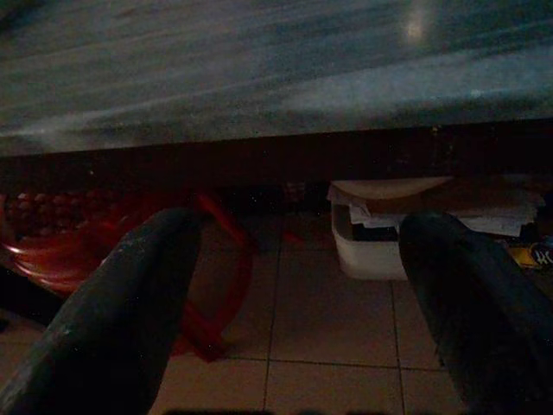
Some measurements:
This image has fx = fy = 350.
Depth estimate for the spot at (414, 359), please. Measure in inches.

roughly 29.1in

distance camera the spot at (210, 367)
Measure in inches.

roughly 31.0in

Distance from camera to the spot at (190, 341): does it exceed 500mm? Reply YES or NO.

YES

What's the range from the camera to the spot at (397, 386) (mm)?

roughly 714mm

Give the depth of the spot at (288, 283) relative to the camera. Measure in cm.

roughly 87.5cm

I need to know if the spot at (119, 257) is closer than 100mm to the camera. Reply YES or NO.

YES

